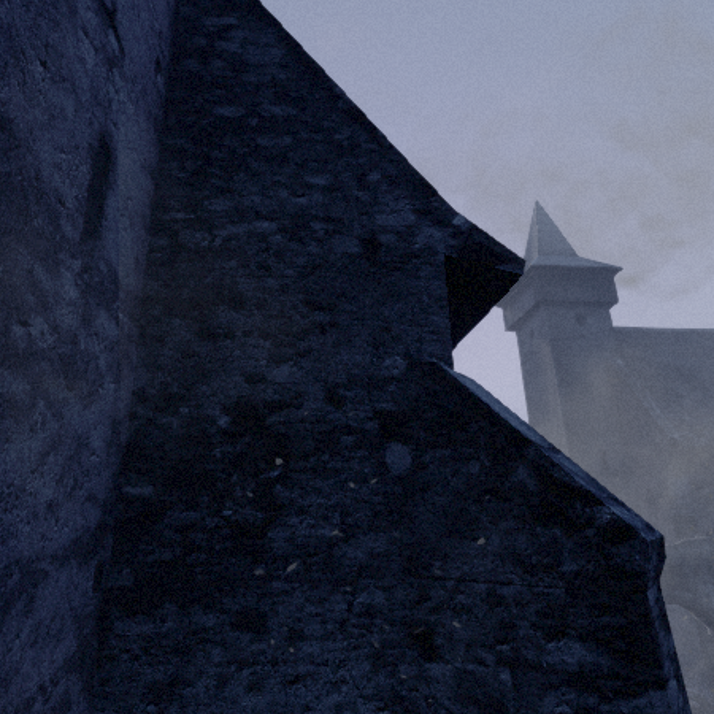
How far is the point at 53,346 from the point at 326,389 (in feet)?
6.07

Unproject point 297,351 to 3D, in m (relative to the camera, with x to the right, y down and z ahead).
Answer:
(-0.46, -0.06, 3.93)

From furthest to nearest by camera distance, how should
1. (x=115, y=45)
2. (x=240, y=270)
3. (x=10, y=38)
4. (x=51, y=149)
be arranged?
1. (x=240, y=270)
2. (x=115, y=45)
3. (x=51, y=149)
4. (x=10, y=38)

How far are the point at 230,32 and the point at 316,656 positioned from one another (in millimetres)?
5443

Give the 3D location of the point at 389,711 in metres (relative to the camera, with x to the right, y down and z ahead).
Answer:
(0.20, 2.17, 3.31)

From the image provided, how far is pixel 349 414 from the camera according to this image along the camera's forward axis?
3.82 meters

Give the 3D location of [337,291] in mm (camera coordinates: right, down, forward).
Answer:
(-160, -553, 4105)

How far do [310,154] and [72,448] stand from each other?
3077mm

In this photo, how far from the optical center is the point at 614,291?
22536 mm

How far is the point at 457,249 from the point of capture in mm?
4305

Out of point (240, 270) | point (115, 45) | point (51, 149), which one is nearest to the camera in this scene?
point (51, 149)

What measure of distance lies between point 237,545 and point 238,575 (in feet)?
0.60

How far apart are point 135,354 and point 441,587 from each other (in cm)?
270

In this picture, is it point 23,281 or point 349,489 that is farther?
point 349,489

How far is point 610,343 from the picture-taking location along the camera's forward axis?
21873 mm

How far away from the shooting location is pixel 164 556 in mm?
3461

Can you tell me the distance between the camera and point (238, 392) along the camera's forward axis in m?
3.81

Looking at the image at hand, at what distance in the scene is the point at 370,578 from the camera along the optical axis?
3.52 metres

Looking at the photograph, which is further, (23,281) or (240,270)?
(240,270)

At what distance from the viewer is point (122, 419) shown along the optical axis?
3.58m

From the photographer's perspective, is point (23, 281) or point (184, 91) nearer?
point (23, 281)

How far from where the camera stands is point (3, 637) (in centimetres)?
225

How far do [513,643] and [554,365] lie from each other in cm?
1970
